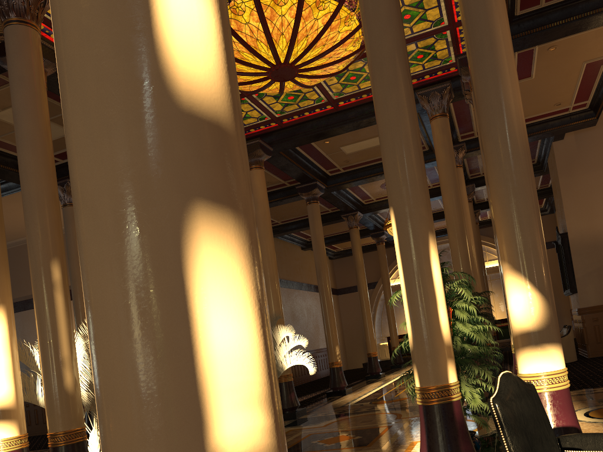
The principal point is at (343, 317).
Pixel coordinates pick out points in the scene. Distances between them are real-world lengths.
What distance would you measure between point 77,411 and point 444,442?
3.86 m

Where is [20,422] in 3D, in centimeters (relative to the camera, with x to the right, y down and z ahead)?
(-355, 118, 569)

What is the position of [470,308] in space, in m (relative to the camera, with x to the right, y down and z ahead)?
(1.26, -0.09, 5.02)

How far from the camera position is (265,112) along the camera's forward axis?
10110mm

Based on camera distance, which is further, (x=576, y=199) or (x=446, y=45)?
(x=576, y=199)

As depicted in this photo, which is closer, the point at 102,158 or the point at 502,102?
the point at 102,158

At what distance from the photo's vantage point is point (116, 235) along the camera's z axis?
0.88 metres

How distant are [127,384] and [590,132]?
15292mm

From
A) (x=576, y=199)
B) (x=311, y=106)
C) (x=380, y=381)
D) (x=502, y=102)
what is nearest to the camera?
(x=502, y=102)

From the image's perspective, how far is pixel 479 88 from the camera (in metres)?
4.07

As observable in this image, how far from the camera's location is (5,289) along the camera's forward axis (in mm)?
5755

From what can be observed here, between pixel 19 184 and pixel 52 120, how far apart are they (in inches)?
104

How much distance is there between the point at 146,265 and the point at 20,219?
54.4ft

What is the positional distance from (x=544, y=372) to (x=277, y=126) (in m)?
8.84

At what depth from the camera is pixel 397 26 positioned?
4.29 metres

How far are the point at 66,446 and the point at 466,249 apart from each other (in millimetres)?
7171

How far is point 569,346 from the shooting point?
42.6 ft

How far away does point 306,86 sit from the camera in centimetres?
857

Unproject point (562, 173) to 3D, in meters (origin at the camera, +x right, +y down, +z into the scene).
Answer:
(5.88, -3.87, 13.78)

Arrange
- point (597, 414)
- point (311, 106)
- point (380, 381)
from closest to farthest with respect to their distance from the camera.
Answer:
point (597, 414)
point (311, 106)
point (380, 381)

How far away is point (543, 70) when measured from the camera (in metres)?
10.3

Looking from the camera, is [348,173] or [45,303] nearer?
[45,303]

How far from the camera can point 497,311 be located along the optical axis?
24.9 meters
